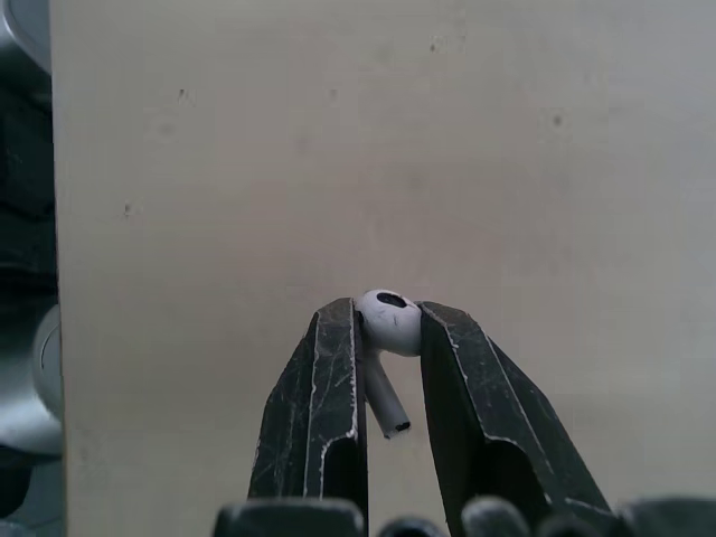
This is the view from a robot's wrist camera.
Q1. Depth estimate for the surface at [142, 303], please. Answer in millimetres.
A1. About 117mm

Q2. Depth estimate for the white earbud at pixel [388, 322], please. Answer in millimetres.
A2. About 91mm

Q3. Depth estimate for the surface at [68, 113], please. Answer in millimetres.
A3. About 133mm

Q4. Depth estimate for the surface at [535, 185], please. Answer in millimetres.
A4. About 124mm

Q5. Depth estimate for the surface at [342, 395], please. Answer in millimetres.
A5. About 64mm

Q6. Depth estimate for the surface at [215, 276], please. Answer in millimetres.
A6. About 119mm

